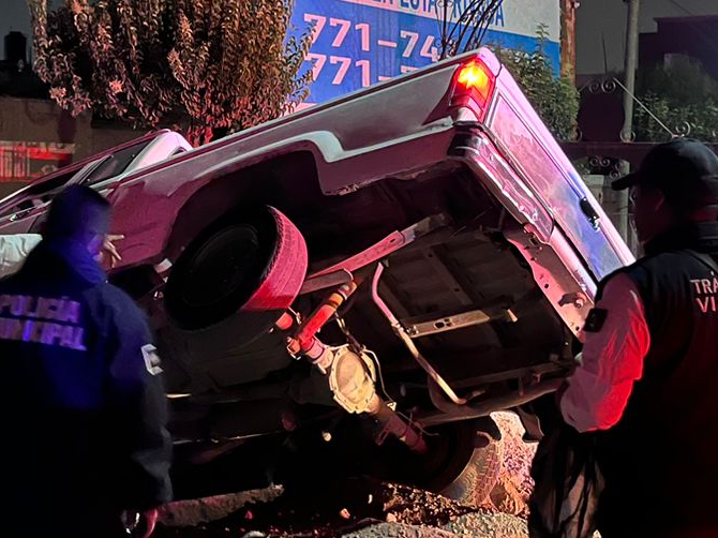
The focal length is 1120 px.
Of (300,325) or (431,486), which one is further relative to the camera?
(431,486)

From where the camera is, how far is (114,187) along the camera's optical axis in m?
5.35

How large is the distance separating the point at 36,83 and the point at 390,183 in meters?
30.5

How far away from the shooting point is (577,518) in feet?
10.1

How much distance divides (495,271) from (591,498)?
2055mm

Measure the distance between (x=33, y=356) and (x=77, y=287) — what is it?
8.5 inches

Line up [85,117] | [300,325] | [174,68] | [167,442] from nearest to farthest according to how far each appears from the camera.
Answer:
[167,442], [300,325], [174,68], [85,117]

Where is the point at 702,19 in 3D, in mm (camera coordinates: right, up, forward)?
(20226, 14899, 68641)

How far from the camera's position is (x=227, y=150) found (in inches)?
198

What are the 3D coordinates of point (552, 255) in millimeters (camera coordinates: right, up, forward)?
(765, 60, 4630)

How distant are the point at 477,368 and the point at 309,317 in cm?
102

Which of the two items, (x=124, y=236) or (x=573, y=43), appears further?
(x=573, y=43)

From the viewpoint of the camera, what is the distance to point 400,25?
24455 millimetres

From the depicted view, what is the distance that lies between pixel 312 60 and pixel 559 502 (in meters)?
19.9

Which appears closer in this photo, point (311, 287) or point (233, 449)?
point (311, 287)

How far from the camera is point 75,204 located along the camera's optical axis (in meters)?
3.05

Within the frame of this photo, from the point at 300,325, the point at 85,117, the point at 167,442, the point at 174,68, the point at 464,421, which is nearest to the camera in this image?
the point at 167,442

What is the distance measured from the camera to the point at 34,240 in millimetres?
3903

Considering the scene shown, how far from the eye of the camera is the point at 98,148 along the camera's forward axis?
30.1 metres

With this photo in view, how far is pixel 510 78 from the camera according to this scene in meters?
4.79

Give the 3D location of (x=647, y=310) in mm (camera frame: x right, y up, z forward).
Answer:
(720, -99, 2947)

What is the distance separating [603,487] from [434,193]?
1949 mm

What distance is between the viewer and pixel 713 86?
46.5m
